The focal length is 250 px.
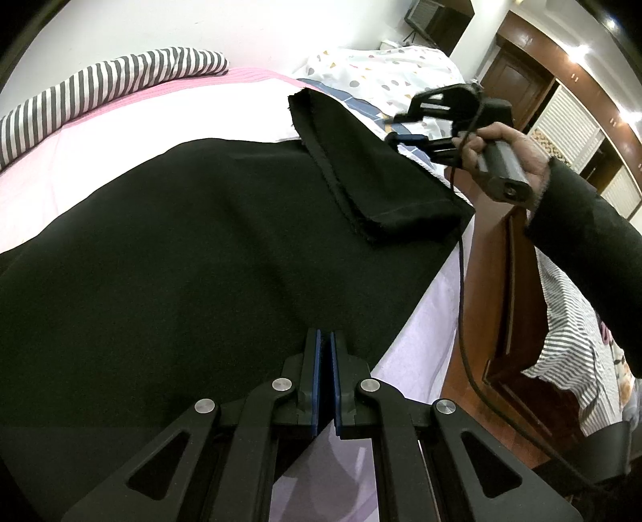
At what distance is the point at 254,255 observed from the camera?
13.6 centimetres

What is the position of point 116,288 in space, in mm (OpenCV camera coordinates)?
(-107, 9, 94)

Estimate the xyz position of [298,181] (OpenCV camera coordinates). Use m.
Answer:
(-0.019, -0.071, 0.186)

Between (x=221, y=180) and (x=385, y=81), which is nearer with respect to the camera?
(x=221, y=180)

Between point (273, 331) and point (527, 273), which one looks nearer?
point (273, 331)

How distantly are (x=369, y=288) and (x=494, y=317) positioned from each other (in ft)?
4.081

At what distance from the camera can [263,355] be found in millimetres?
111

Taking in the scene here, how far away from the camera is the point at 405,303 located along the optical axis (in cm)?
16.1

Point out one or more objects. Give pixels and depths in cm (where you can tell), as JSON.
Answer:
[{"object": "striped pillow", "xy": [100, 91]}, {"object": "white dotted cloth", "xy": [384, 72], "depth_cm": 66.7}, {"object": "bed", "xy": [412, 333], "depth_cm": 15.3}]

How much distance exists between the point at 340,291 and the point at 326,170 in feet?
0.381

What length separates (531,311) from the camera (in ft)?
2.714

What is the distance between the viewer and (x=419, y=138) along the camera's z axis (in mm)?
299

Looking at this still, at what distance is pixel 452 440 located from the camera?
0.158ft

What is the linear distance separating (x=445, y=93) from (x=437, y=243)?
190 mm

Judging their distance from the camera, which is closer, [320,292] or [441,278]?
[320,292]

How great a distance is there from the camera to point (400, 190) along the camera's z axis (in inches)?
8.55

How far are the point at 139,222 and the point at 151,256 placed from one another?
0.025 meters

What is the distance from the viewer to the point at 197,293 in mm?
112
